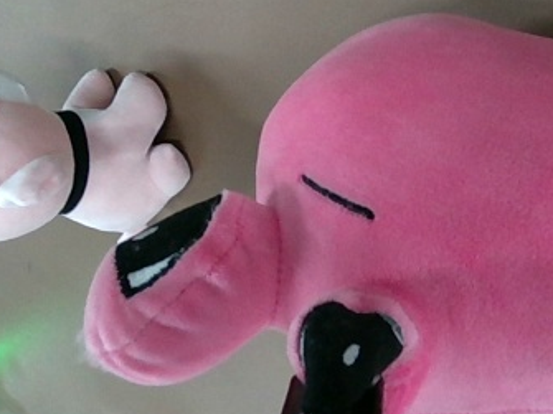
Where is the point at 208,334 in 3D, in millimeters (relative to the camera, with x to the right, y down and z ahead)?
(-17, 33, 172)

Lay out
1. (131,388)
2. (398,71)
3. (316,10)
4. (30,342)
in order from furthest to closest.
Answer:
1. (30,342)
2. (131,388)
3. (316,10)
4. (398,71)

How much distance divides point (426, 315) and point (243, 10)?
0.962ft

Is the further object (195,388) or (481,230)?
(195,388)

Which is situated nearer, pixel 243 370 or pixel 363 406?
pixel 363 406

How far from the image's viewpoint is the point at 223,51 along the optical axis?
0.433 metres

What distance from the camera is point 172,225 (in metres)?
0.182

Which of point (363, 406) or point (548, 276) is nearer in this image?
point (363, 406)

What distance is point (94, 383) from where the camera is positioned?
0.809 meters

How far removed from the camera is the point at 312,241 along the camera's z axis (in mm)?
182

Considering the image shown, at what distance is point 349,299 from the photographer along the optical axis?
15.5 centimetres

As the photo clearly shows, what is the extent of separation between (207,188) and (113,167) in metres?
0.075

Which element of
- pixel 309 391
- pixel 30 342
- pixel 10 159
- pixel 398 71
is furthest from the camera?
pixel 30 342

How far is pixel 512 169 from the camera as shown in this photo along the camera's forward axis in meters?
0.173

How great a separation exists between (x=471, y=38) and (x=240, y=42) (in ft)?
0.769

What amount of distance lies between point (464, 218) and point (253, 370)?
1.465ft

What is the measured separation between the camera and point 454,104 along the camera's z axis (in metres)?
0.187

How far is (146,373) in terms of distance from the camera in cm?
17.2

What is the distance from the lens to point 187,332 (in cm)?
16.9

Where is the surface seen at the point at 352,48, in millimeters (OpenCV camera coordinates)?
(26, -55, 219)

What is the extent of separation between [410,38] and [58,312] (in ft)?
2.163

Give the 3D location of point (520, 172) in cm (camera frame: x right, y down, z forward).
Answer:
(6.9, -1.0, 17.2)

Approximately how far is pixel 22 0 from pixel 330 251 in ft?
1.531
